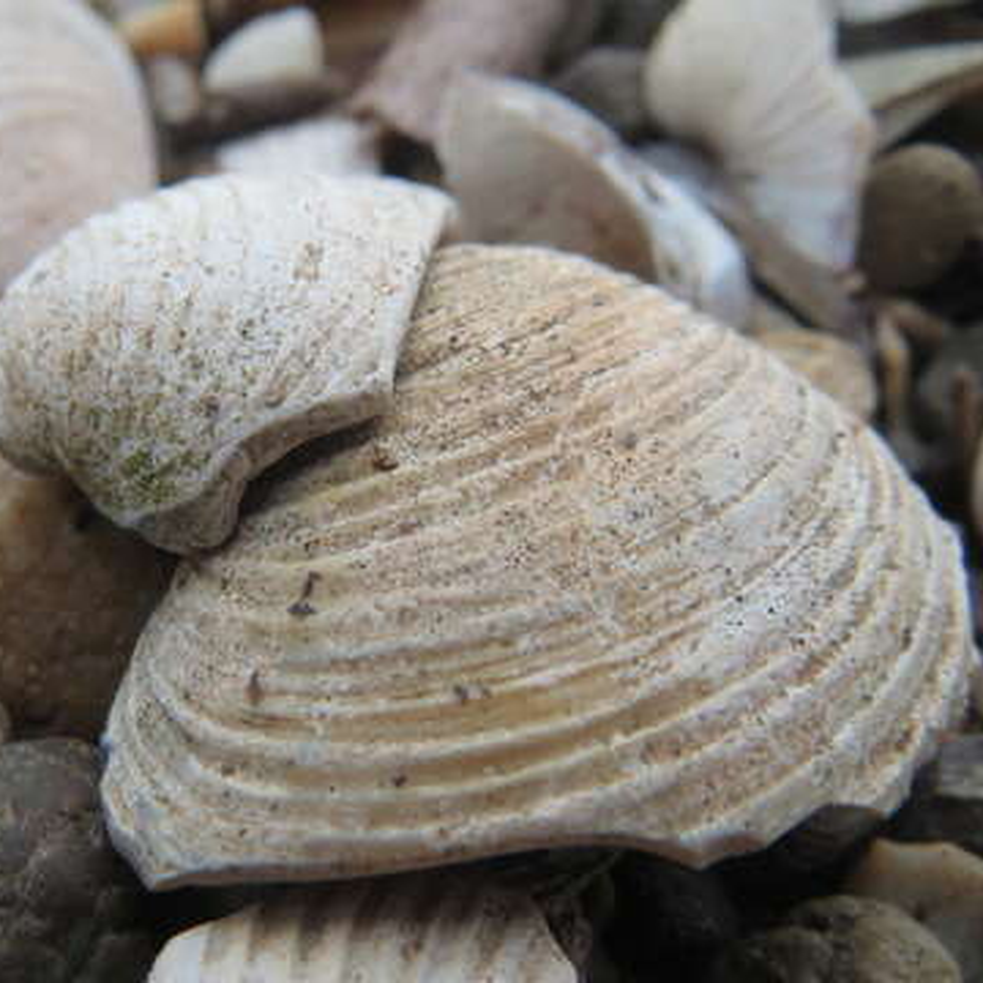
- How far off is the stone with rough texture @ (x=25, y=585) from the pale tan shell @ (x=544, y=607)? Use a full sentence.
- Between the pale tan shell @ (x=544, y=607) and the stone with rough texture @ (x=25, y=585), the distance is 2.0 cm.
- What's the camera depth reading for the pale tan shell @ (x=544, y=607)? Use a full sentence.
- From where the picture was taken, the pale tan shell @ (x=544, y=607) is about 4.1 cm away.
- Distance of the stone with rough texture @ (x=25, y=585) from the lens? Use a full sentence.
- Along the camera's viewing axis, the stone with rough texture @ (x=25, y=585) is 5.1 cm out.
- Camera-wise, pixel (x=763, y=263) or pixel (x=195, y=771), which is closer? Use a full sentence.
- Of pixel (x=763, y=263) and pixel (x=195, y=771), nearest the camera position is pixel (x=195, y=771).
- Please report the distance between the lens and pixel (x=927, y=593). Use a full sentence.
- Pixel (x=927, y=593) has a depth from the camera of 4.5 cm.
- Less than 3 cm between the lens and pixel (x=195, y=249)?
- no
